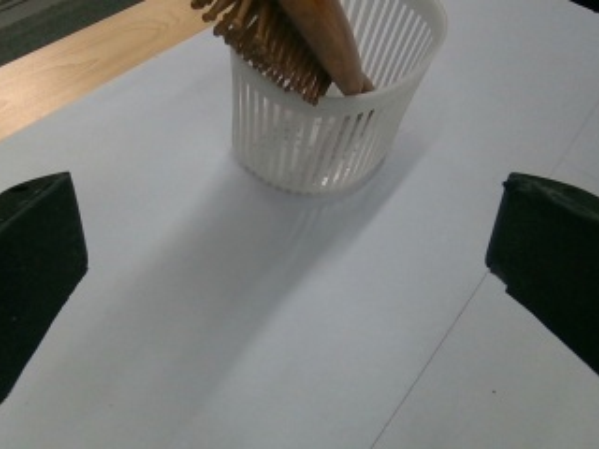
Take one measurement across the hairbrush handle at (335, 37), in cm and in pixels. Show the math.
Real size: about 1.6 cm
Edge pixels: (315, 52), (349, 28)
Apparent size = sqrt((349 - 315)^2 + (52 - 28)^2) = 42 px
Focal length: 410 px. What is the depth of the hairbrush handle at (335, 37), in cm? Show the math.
Depth = focal length * real size / apparent size = 410 * 1.6 / 42 = 15.6 cm
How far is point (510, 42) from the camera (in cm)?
39.2
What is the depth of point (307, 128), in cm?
21.7
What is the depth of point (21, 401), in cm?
19.7
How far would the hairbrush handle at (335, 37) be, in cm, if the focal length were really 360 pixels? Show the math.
Depth = focal length * real size / apparent size = 360 * 1.6 / 42 = 13.7 cm
